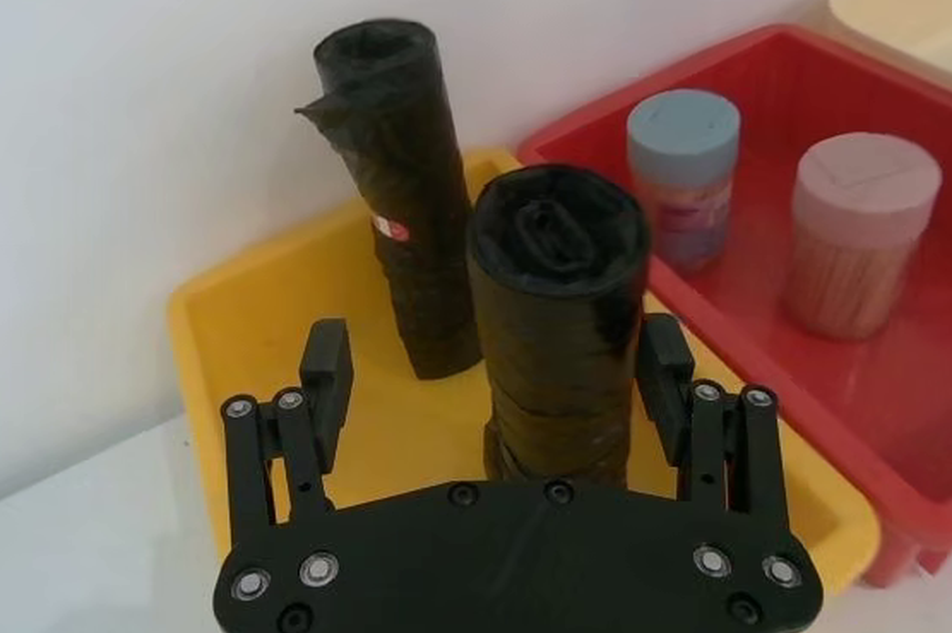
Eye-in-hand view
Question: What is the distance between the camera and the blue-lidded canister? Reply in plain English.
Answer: 0.306m or so.

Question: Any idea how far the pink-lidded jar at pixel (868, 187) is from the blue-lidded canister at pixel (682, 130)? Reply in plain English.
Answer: I get 0.081m.

